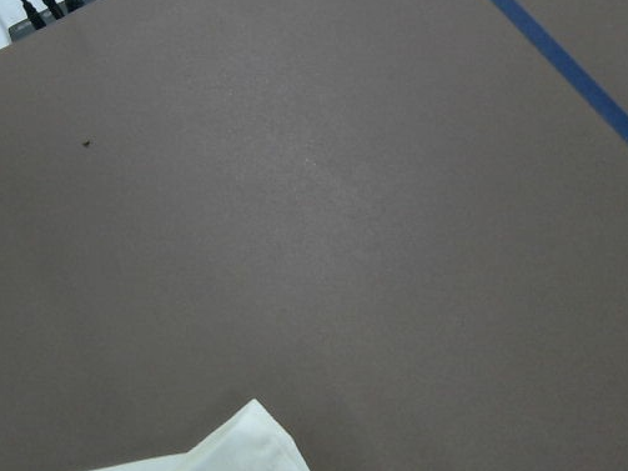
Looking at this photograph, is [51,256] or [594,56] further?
[594,56]

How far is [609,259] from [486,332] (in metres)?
0.06

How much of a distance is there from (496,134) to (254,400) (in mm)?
161

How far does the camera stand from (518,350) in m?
0.23

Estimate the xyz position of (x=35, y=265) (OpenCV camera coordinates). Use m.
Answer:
(-0.125, 0.013, 0.255)

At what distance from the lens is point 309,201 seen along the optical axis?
261 mm

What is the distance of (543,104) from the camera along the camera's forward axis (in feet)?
0.90

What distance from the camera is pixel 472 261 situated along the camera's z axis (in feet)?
0.81

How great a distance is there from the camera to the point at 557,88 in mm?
278

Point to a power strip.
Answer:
[60,9]

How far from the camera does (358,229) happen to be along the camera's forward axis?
255 millimetres

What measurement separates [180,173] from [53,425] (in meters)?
0.12

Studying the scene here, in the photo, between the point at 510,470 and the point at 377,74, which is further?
the point at 377,74

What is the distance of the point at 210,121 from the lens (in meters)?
0.28

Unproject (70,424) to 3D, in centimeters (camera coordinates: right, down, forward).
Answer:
(-9.8, 7.6, 22.8)

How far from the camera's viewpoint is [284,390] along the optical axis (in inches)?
9.03

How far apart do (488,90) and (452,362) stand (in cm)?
13.2

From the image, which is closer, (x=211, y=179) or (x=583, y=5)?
(x=211, y=179)
